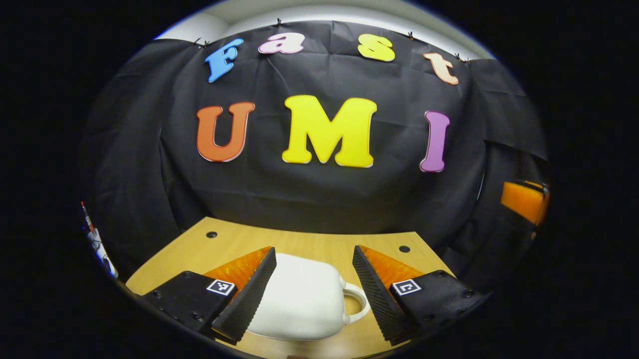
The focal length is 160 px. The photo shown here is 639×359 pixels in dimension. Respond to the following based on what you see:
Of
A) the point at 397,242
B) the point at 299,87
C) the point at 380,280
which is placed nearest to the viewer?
the point at 380,280

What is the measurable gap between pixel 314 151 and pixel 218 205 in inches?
19.89

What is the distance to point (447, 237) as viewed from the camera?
0.639 meters

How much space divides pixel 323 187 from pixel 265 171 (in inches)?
8.91

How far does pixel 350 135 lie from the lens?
0.532 m

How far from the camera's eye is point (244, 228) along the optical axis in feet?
2.010

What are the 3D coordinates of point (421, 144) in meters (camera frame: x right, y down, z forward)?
(0.415, -0.169, 0.530)

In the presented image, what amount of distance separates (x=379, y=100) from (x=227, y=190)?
0.738m

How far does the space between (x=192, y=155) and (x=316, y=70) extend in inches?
26.73

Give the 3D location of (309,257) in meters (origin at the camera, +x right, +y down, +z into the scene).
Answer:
(-0.032, 0.302, 0.499)

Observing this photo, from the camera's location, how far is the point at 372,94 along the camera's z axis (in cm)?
49.2

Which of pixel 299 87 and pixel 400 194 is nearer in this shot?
pixel 299 87

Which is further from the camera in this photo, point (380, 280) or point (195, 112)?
point (195, 112)

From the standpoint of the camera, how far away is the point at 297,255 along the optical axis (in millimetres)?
501

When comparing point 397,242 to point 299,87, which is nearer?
point 299,87

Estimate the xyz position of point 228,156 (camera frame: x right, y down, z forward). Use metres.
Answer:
(-0.363, -0.113, 0.560)

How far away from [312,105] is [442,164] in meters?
0.611

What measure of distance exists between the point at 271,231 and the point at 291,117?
1.720 ft

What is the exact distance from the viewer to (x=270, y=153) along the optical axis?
55.4 centimetres

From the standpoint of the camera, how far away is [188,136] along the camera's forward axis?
1.745ft

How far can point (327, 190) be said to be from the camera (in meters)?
0.583

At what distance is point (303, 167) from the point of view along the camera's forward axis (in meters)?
0.563

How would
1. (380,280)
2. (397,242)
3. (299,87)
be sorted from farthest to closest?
(397,242), (299,87), (380,280)
